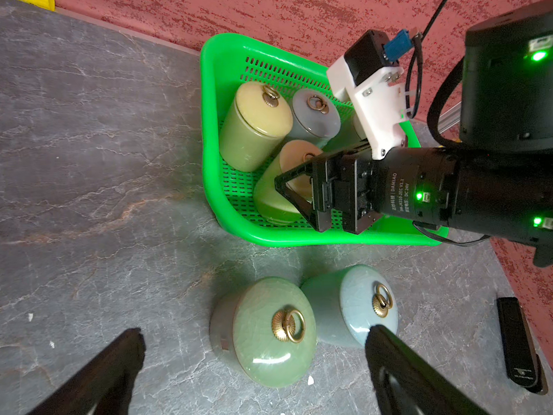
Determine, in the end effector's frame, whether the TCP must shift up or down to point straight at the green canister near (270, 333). To aim directly at the green canister near (270, 333), the end effector must shift, in its own frame, down.
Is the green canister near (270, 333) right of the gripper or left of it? Aligning the TCP with the green canister near (270, 333) requires a shift to the right.
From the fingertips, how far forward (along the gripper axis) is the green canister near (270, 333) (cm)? Only counting the approach direction, the green canister near (270, 333) is forward of the fingertip plane by 6.0 centimetres.
